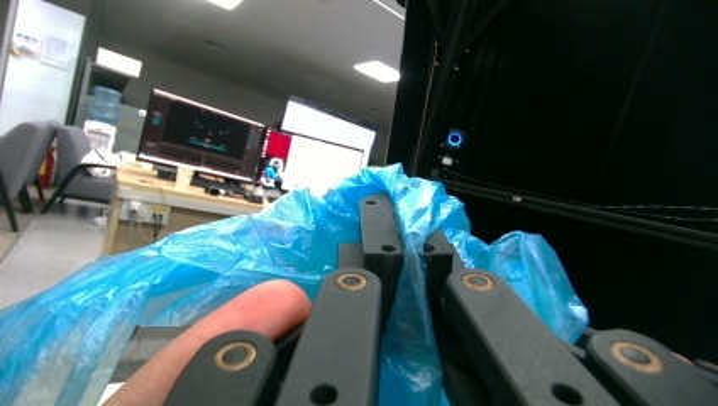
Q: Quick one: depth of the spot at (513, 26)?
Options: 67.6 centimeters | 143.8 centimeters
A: 143.8 centimeters
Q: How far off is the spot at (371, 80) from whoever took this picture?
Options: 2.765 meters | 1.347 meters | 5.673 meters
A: 5.673 meters
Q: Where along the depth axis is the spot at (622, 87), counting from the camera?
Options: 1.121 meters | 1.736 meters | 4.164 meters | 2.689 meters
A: 1.121 meters
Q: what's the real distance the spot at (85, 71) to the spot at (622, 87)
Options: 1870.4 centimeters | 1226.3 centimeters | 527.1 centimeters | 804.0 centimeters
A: 527.1 centimeters
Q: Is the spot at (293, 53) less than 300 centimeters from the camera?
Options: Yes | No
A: No
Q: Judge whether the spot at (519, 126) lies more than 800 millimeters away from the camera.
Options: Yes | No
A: Yes
